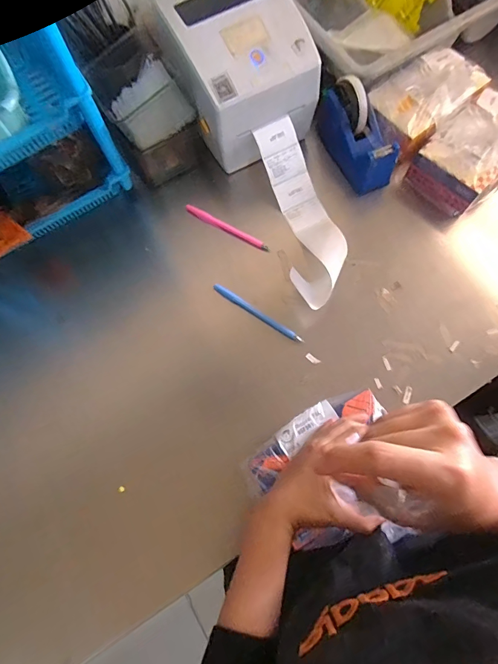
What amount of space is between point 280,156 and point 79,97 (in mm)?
288

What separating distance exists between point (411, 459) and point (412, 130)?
1.863 feet

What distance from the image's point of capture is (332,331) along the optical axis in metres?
0.57

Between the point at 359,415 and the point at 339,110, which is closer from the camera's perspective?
the point at 359,415

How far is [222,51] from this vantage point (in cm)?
51.9

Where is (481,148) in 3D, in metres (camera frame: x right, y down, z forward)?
(0.346, -0.272, 0.573)

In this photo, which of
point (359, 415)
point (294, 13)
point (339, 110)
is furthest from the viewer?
point (339, 110)

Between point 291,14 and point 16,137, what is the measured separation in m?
0.40

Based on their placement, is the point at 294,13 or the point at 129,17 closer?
the point at 294,13

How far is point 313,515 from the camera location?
14.85 inches

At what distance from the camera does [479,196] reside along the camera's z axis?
1.888 feet

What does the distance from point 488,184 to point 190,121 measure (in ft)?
1.49

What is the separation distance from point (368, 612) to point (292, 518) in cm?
14.1

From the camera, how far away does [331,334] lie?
0.57 meters

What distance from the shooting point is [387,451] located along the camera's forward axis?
20.9 centimetres

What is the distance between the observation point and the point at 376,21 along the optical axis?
0.66m

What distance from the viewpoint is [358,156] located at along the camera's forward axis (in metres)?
0.60

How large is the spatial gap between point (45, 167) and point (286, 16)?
426mm

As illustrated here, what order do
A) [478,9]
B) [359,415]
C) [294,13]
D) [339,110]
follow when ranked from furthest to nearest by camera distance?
[478,9] > [339,110] > [294,13] > [359,415]

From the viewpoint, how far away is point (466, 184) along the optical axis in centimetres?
57.1

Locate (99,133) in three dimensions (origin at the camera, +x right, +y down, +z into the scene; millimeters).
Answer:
(-204, -270, 527)

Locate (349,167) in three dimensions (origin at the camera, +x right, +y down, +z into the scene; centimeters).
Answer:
(16.6, -27.2, 63.8)
